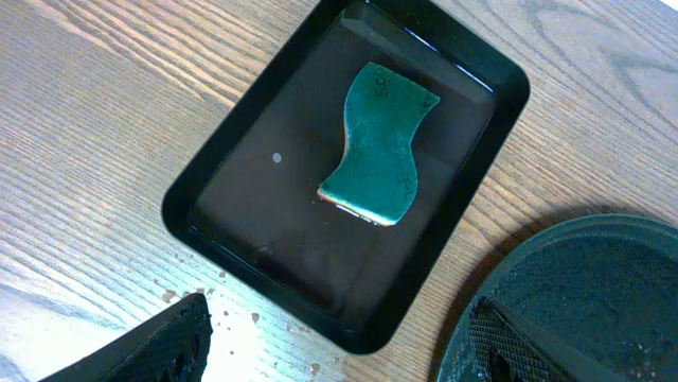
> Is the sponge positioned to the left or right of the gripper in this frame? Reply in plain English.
Confirmed: right.
